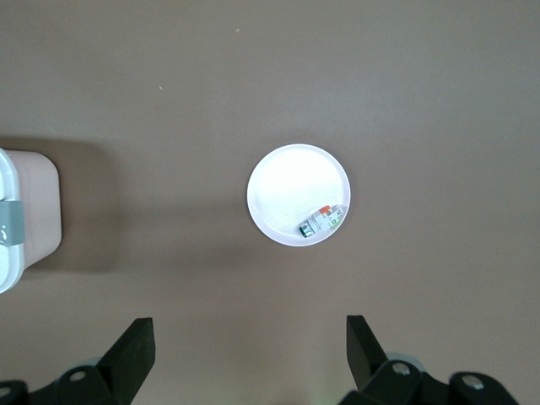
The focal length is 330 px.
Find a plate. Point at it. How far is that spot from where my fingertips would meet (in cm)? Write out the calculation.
Where the fingertips would meet: pixel (250, 322), depth ≈ 16.4 cm
Plate: pixel (299, 179), depth ≈ 59.4 cm
Ahead = object depth - fingertip depth = 59.4 - 16.4 = 43.0 cm
Right of the fingertips ≈ 6.0 cm
Down from the fingertips ≈ -10.4 cm
Total distance = sqrt(ahead^2 + right^2 + down^2) = sqrt(43.0^2 + 6.0^2 + (-10.4)^2) = 44.6 cm
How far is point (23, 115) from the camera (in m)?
0.591
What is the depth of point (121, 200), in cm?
61.2
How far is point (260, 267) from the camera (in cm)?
62.6
